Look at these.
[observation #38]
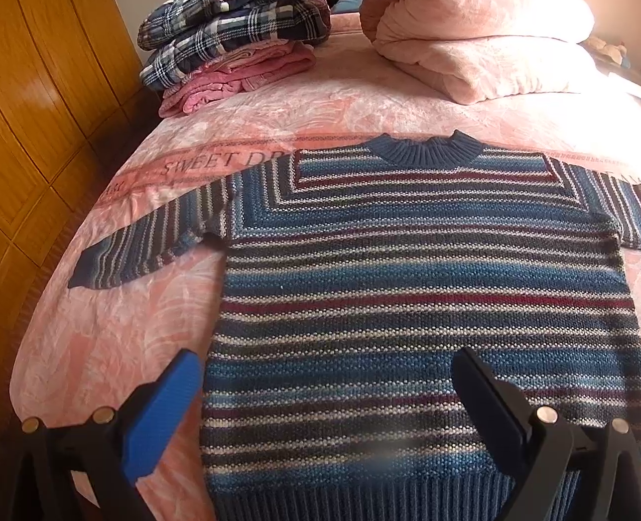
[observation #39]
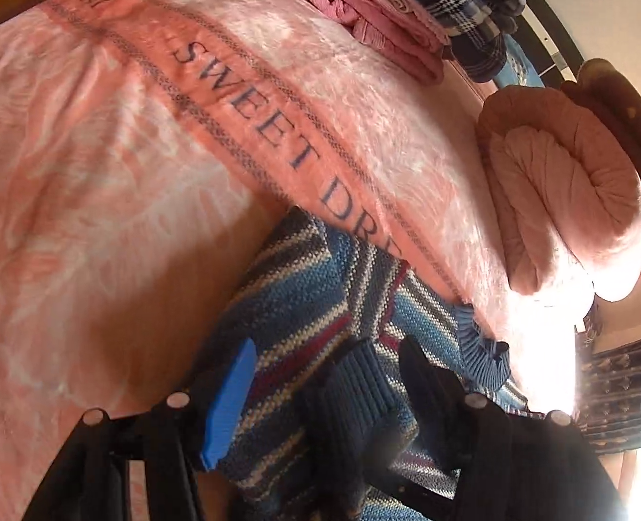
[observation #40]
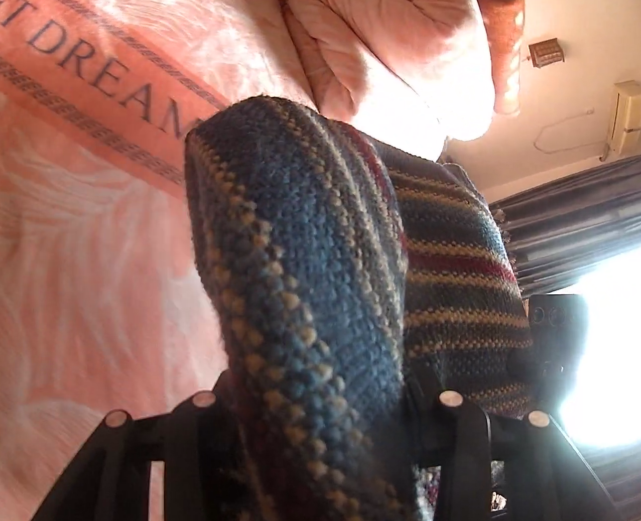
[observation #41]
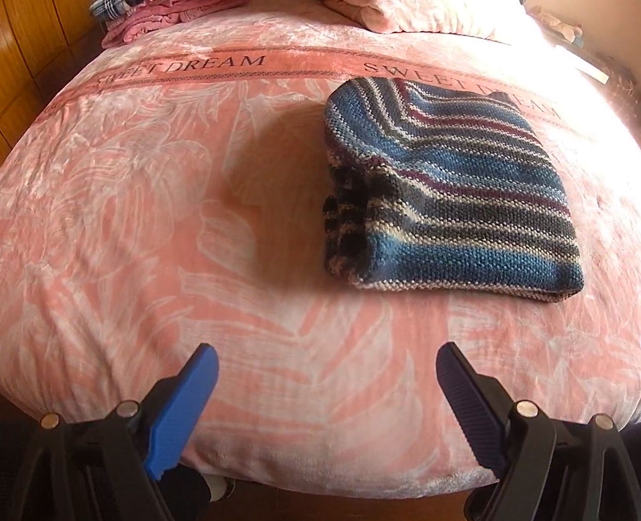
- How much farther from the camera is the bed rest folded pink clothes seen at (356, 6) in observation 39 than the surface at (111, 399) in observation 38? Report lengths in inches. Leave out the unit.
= 5
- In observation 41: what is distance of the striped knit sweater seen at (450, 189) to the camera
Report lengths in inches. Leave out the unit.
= 11
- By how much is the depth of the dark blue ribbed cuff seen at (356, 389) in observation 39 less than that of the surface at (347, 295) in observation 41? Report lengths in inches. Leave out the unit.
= 3
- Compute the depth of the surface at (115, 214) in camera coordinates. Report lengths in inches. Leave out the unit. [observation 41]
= 13
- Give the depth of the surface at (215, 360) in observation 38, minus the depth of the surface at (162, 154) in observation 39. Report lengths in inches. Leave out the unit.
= 4
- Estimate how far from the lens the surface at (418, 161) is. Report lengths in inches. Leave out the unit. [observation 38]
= 16
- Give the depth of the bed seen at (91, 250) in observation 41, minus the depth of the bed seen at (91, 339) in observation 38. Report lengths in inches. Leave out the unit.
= -2
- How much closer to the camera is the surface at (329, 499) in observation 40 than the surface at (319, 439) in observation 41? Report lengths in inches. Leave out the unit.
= 6
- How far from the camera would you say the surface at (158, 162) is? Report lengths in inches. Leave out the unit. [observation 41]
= 14
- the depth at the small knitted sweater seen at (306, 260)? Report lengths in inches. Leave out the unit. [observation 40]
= 3
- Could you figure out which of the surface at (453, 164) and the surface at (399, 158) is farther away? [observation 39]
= surface at (453, 164)
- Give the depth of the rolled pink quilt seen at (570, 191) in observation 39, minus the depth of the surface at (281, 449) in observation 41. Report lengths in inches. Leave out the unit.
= 8
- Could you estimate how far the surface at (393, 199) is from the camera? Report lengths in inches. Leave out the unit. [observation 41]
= 10
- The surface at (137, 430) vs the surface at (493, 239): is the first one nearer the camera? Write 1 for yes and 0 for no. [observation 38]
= 1
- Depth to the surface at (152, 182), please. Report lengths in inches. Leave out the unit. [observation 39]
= 7
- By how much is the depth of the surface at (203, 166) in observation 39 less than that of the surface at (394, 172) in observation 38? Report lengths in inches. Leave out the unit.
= 8
